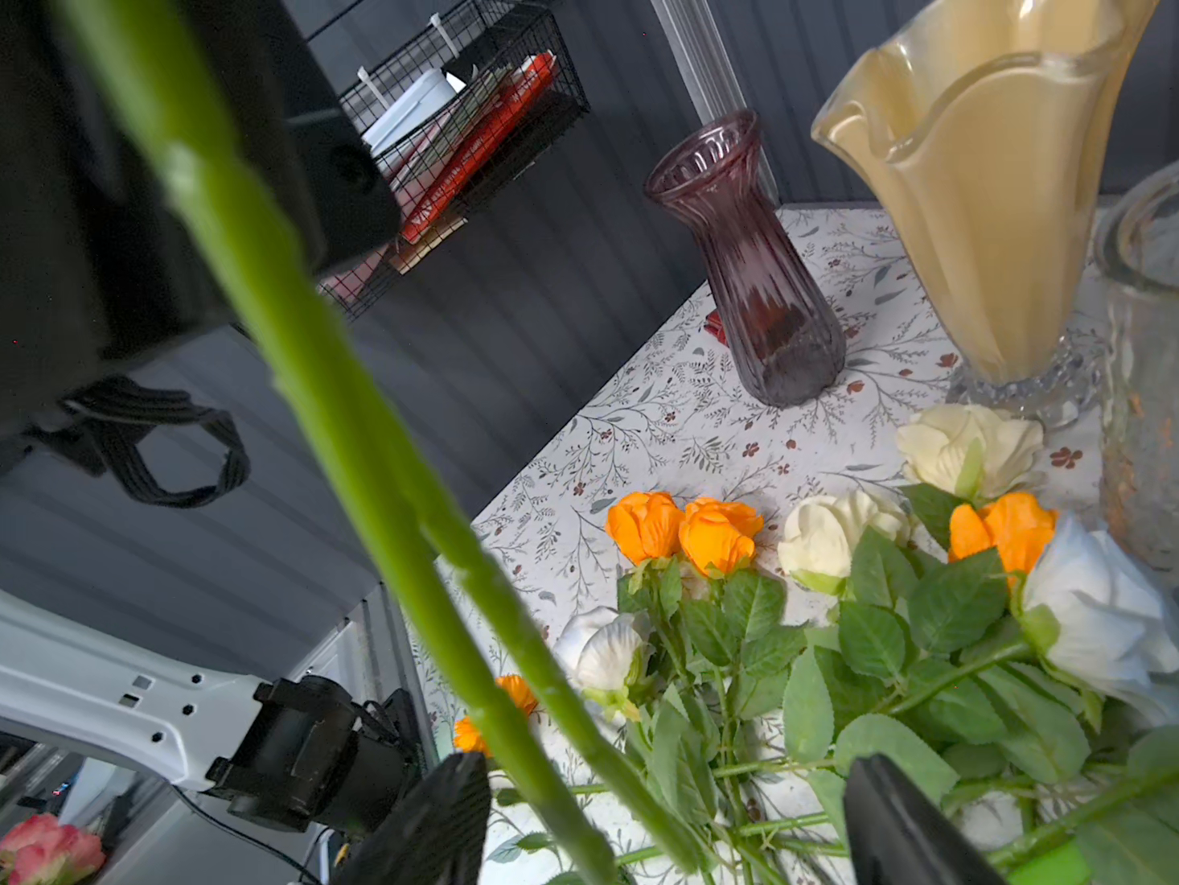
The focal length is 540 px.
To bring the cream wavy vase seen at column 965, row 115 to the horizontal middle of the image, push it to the left.
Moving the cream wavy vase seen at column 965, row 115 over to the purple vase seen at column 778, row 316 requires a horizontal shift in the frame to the left.
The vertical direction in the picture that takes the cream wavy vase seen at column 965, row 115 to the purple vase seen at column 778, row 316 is down.
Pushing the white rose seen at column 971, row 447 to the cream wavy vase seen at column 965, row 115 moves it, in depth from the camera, closer
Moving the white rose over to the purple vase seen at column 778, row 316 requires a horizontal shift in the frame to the left.
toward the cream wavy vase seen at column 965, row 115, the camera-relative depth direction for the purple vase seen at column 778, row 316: closer
